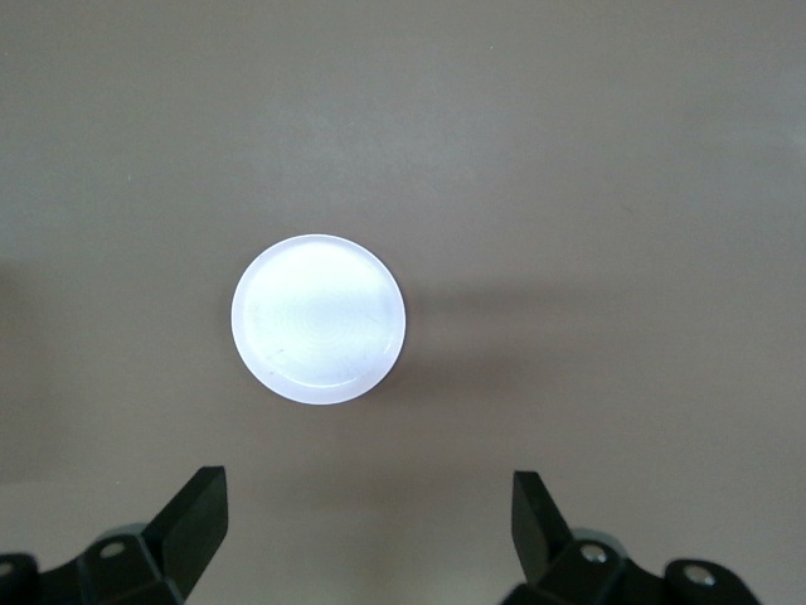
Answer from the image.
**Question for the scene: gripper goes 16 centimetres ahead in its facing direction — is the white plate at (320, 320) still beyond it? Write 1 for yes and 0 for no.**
1

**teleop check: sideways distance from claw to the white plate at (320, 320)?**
Roughly 7.9 centimetres left.

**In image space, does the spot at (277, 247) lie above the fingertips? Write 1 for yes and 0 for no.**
1.

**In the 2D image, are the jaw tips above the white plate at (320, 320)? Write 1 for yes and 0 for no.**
0.

